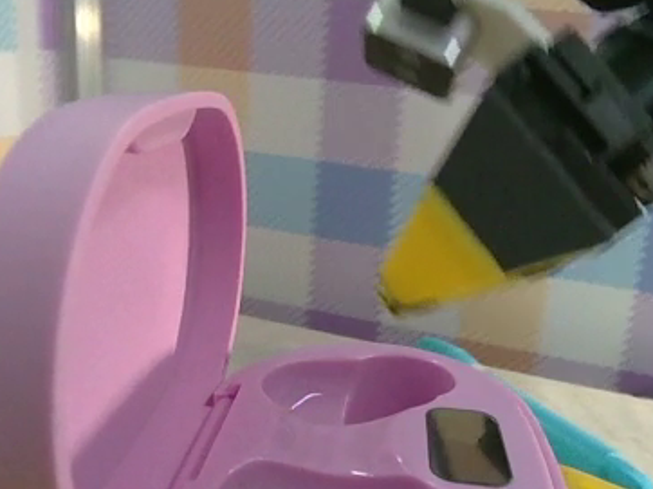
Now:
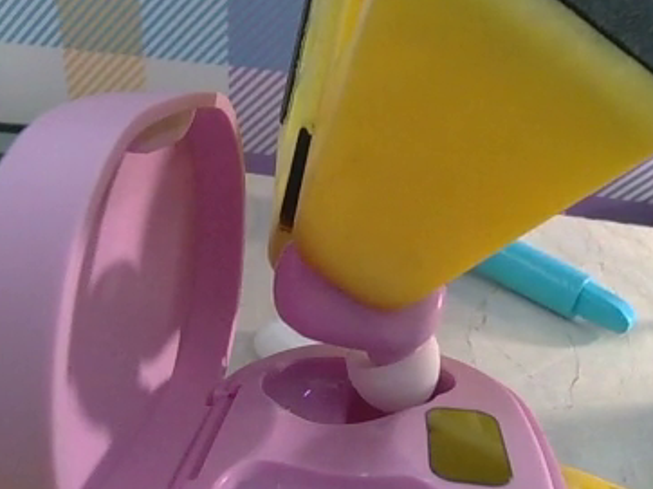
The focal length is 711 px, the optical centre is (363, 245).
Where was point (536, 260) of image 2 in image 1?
[568, 431]
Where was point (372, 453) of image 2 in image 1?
moved
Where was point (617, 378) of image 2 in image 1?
out of view
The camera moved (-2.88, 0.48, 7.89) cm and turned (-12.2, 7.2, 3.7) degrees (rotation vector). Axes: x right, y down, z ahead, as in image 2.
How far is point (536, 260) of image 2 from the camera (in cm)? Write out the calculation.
In image 1: (568, 431)
Lens distortion: small
Corrected for the turn = (568, 431) rotated by (12.2, -7.2, -3.7) degrees = (475, 263)
Disparity in x = 475 - 536 = -61 px
Pixels from centre = 475 - 363 = 112 px
Depth = (focal length · move right - pixels from centre · move ahead) / disparity = (711 · (-2.88) - 112 · 7.89) / (-61) = (-2047.68 - 883.68) / (-61) = -2931.36 / (-61) = 48.1 cm
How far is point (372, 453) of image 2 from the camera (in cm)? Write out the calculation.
In image 1: it moved, so can't triangulate
Depth ≈ 7.3 cm
